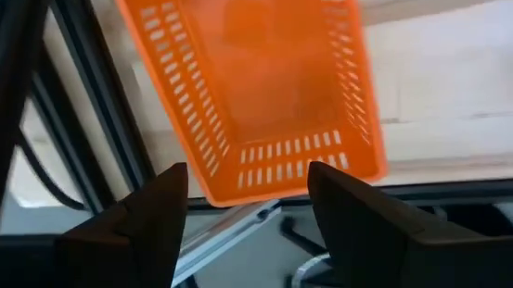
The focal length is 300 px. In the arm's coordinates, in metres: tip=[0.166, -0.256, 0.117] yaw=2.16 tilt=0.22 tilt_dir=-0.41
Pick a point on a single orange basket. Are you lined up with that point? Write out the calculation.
Single orange basket: at (254, 76)
Where the gripper would land: (266, 70)
Offset right in the picture ≈ -0.009 m
Offset up in the picture ≈ -0.005 m
Picture right, in the arm's axes = (cos(yaw), sin(yaw)) = (cos(2.16), sin(2.16)) = (-0.556, 0.831)
Picture up, in the arm's axes = (-sin(yaw), cos(yaw)) = (-0.831, -0.556)
Move = offset right × picture right + offset up × picture up = -0.009 × (-0.556, 0.831) + (-0.005) × (-0.831, -0.556) = (0.009, -0.005) m
Goal = tip + move = (0.166, -0.256) + (0.009, -0.005) = (0.175, -0.261) m
Distance to move = √(0.009² + (-0.005)²) = 0.010 m
Lined up (within 0.02 m)? 0.010 < 0.02, so yes
